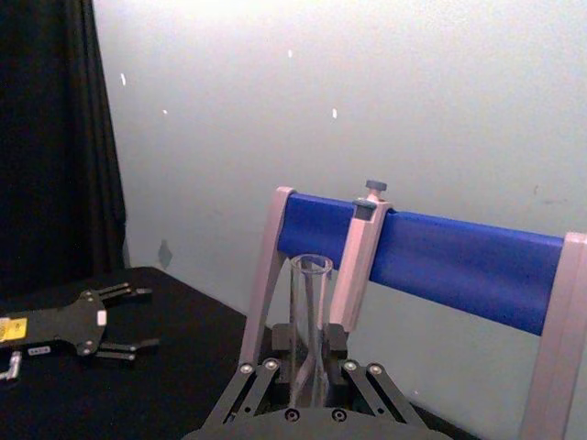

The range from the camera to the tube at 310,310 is 13.9cm.
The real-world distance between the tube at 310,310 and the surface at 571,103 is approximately 32.8cm.
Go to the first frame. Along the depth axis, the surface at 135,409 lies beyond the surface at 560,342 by 21.2cm.
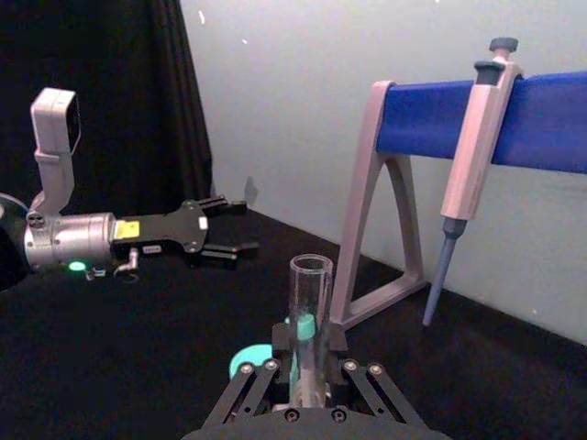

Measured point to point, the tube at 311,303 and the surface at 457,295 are 40.8cm apart.
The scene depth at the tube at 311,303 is 13.9cm.
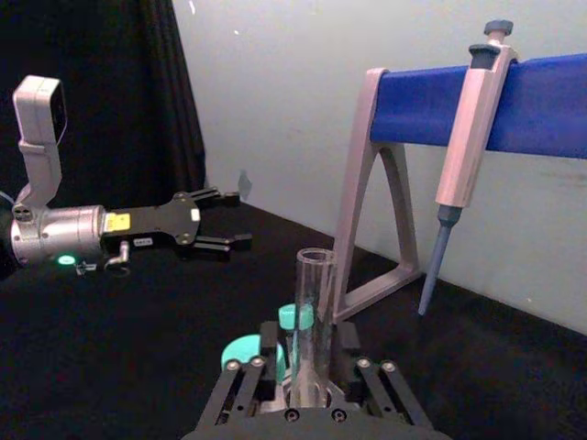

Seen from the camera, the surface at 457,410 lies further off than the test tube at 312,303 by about 16.1cm.
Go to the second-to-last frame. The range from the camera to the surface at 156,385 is 35.7cm.
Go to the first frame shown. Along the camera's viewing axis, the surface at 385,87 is 42.6cm out.
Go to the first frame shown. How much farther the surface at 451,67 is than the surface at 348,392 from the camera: 24.3cm.
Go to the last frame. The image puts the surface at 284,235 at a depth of 68.3cm.
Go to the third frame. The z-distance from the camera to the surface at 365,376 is 13.0cm.
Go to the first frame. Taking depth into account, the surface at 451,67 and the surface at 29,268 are 100.4cm apart.
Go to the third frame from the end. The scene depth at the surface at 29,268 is 88.6cm.
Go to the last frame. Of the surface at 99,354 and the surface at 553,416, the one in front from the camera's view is the surface at 553,416.
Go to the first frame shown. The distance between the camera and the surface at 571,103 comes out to 31.6cm.
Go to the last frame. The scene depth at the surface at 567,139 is 24.2cm.
